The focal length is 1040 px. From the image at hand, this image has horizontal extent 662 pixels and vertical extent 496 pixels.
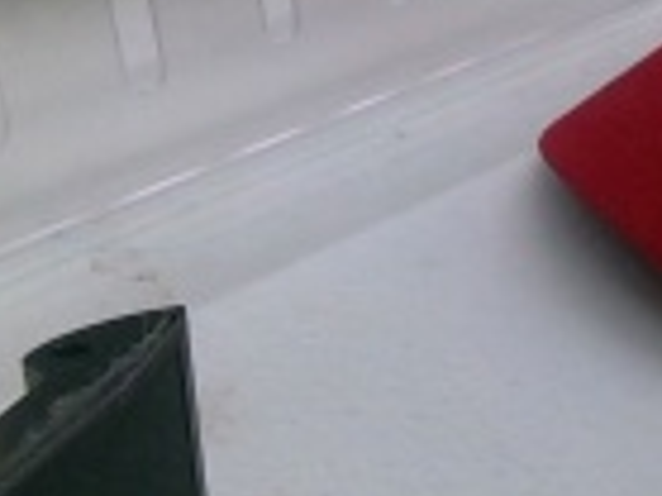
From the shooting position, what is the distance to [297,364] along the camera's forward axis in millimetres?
217

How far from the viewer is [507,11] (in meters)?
0.328

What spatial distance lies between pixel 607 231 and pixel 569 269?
0.059ft

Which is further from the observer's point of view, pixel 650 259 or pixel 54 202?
pixel 54 202

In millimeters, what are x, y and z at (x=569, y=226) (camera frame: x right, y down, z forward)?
(58, -5, 245)

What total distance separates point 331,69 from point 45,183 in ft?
0.273

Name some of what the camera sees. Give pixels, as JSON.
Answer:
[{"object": "clear slotted rack", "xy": [126, 2]}]

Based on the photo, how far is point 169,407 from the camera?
0.300ft

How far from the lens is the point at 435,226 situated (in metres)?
0.254

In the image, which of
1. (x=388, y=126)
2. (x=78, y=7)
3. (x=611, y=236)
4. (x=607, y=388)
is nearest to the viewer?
(x=607, y=388)

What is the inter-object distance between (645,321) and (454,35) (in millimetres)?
140

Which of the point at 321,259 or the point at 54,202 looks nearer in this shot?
the point at 321,259

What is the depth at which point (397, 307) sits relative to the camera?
0.228 metres

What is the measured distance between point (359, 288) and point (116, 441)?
0.509 ft

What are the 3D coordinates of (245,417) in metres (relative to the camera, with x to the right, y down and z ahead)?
(-0.016, 0.033, 0.206)

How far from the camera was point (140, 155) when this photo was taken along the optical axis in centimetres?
28.3

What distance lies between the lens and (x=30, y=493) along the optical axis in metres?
0.072

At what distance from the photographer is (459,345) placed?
0.699ft
